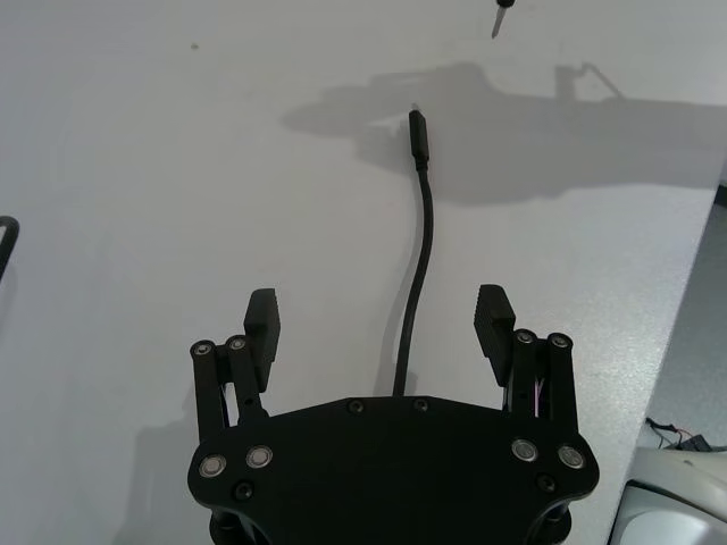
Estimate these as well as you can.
Depth-wise, pixel [174, 81] or pixel [291, 428]: which comes first?
[A] pixel [291, 428]
[B] pixel [174, 81]
Answer:
A
Figure out whether pixel [471, 411] or pixel [82, 190] is nearer the camera.
[A] pixel [82, 190]
[B] pixel [471, 411]
Answer:
B
Of the two, pixel [395, 450] and pixel [379, 195], which is closest to the camera?
[A] pixel [395, 450]
[B] pixel [379, 195]
Answer:
A
Tell me the distance between the camera and the plug at [419, 133].
[A] 29.1 cm
[B] 14.1 cm
Answer:
A
What's the distance from my viewpoint to pixel [382, 426]?
[A] 5.3 cm
[B] 11.2 cm
Answer:
B
